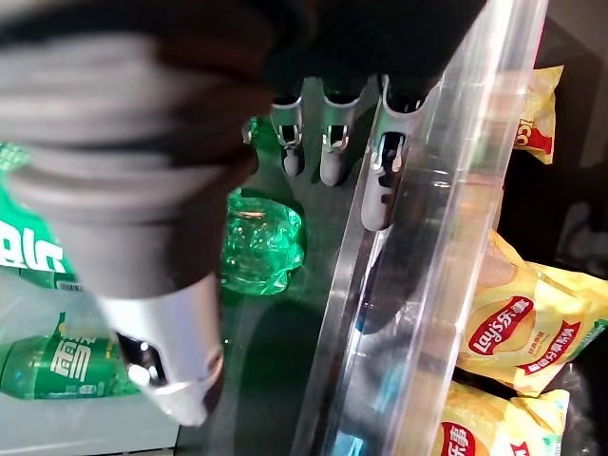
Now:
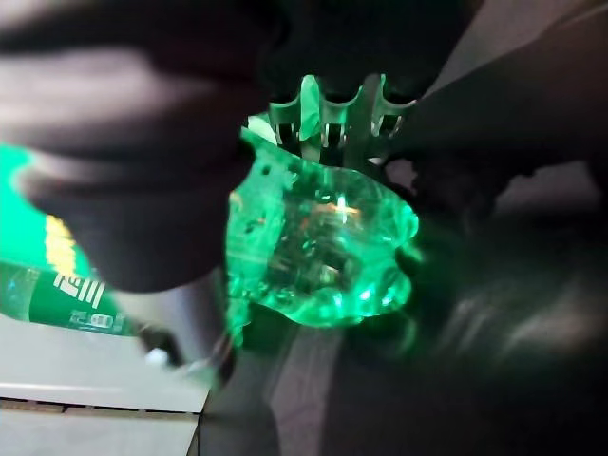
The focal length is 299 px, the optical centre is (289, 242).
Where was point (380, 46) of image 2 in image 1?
on the gripper
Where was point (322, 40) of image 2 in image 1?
on the gripper
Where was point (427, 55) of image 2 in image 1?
on the gripper
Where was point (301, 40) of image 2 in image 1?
on the gripper
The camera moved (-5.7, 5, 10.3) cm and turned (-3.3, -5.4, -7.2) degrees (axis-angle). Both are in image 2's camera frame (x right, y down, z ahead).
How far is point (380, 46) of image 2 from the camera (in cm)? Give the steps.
Match in image 1: it moves with the camera, so can't triangulate
Depth ~ 7.1 cm
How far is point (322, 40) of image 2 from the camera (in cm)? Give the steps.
Match in image 1: it moves with the camera, so can't triangulate
Depth ~ 6.5 cm
